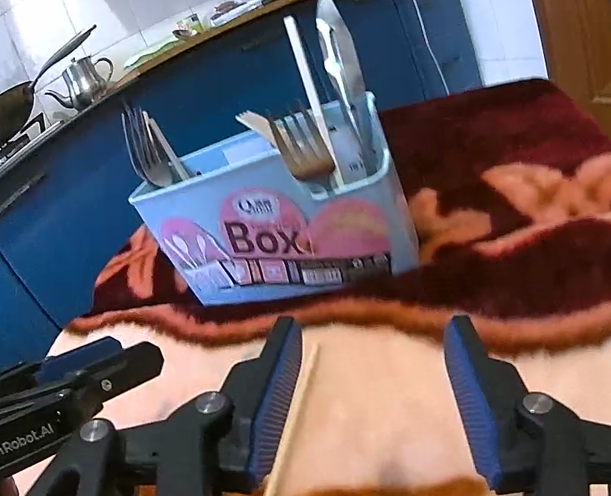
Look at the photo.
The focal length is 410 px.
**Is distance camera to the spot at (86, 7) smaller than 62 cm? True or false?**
False

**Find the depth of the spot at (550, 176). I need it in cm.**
The z-distance from the camera to the spot at (550, 176) is 26.7 cm.

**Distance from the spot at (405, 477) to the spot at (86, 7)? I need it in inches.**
In the real scene, the spot at (86, 7) and the spot at (405, 477) are separated by 55.3 in, point to point.

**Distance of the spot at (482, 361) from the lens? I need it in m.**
The spot at (482, 361) appears at a camera distance of 0.091 m.

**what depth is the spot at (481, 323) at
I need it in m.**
The depth of the spot at (481, 323) is 0.203 m.

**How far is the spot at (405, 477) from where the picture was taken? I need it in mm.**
The depth of the spot at (405, 477) is 156 mm.

